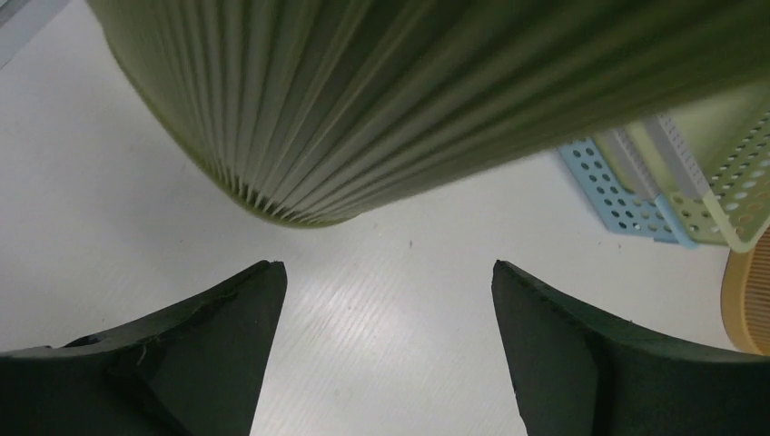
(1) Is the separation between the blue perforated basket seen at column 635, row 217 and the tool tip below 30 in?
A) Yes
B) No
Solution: A) Yes
